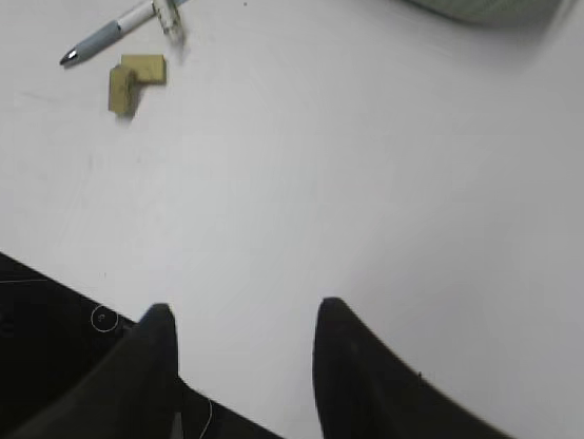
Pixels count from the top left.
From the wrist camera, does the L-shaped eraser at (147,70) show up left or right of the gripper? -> Going by the photo, left.
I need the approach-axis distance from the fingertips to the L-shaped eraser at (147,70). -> 31.2 cm.
